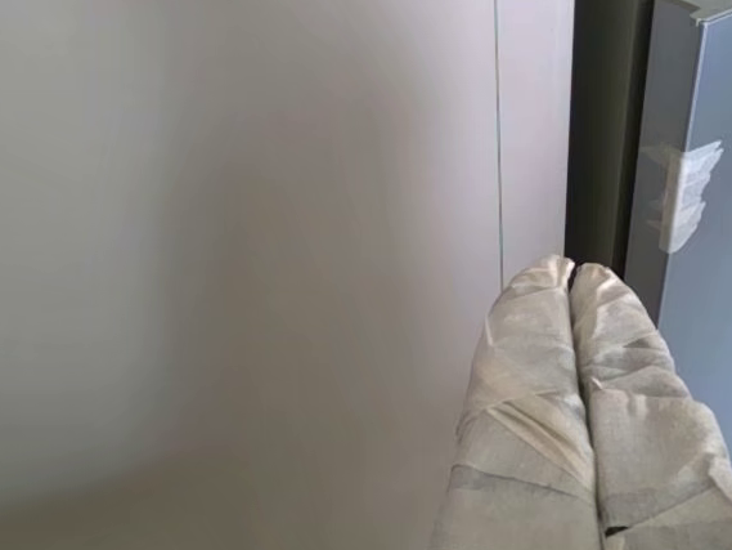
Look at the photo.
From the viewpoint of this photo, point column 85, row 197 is 19 inches away.
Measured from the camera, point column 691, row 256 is 26 inches away.
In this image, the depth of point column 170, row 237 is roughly 20 inches.
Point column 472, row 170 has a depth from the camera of 24 inches.
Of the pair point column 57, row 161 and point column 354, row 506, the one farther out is point column 354, row 506.
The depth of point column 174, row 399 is 23 inches.
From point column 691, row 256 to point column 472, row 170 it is 8 inches.
